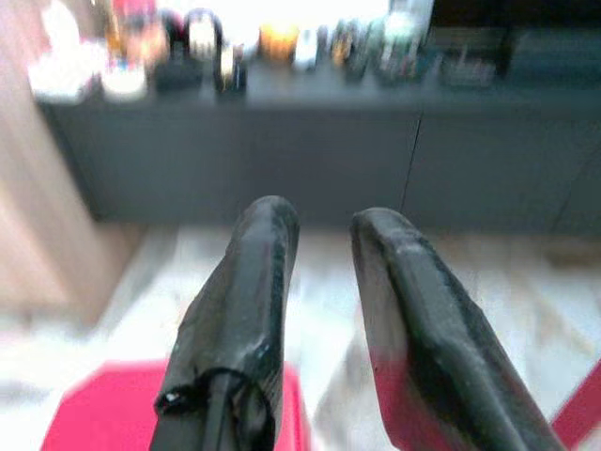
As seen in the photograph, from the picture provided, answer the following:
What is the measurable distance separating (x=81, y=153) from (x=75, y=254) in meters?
0.251

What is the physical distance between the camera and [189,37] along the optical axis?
3.213 ft

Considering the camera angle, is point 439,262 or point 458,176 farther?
point 458,176

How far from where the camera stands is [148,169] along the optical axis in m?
0.882

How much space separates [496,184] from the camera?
865 millimetres

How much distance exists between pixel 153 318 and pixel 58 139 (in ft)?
1.686

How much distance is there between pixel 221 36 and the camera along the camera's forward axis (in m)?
1.002

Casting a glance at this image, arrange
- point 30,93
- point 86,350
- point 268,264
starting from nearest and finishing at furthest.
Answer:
point 268,264 < point 30,93 < point 86,350

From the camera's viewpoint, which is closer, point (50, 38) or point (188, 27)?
point (50, 38)

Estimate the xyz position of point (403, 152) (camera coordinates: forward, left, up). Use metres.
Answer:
(0.828, -0.230, 0.144)

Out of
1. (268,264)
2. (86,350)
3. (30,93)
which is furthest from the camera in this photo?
(86,350)

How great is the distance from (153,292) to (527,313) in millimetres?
1059

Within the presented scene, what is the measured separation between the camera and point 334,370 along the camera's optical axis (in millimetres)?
918

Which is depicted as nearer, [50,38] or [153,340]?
[50,38]

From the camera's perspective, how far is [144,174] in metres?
0.890

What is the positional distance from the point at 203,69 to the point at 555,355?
3.585ft

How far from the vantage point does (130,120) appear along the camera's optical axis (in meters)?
0.811

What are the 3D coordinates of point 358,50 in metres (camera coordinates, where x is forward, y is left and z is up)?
(0.951, -0.151, 0.422)

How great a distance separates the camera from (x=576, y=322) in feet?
3.294

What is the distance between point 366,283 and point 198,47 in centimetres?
104.7

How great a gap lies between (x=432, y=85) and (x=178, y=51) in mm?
624

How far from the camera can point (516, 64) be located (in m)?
0.853

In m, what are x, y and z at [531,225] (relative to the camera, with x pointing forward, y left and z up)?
(0.931, -0.579, -0.019)
